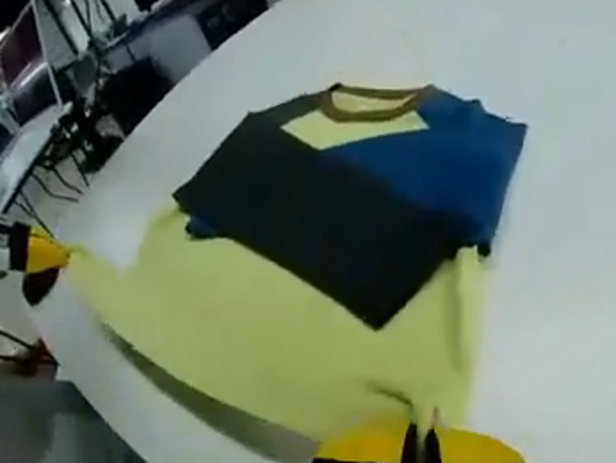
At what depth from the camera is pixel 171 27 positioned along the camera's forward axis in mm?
1957

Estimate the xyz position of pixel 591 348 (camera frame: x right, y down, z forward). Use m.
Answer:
(0.161, 0.069, 0.164)

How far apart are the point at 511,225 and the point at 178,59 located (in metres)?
2.418

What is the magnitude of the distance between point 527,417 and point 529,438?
0.013 m

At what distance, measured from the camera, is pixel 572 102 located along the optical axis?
0.287m

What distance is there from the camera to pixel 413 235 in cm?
25.9

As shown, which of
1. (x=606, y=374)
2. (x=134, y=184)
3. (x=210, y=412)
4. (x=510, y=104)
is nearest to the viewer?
(x=606, y=374)

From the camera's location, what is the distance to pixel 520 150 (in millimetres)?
270

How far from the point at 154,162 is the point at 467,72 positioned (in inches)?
17.48

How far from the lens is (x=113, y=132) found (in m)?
2.940

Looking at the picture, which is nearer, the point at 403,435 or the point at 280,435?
the point at 403,435

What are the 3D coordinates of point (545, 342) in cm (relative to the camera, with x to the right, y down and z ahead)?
(13.6, 6.6, 18.0)

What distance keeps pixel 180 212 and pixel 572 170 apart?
0.388 m

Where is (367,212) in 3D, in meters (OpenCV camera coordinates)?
(0.047, -0.015, 0.292)

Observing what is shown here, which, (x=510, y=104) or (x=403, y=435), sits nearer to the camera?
(x=403, y=435)

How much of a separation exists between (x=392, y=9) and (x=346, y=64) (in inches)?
8.44

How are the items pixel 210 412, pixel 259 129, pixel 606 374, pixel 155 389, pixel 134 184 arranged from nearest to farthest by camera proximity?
pixel 606 374 → pixel 210 412 → pixel 155 389 → pixel 259 129 → pixel 134 184

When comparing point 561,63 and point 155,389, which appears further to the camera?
point 561,63

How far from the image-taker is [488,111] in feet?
1.047

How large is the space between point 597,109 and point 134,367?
501mm

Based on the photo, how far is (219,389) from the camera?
232 mm

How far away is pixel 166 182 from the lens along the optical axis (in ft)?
1.542

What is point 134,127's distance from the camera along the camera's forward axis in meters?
2.539
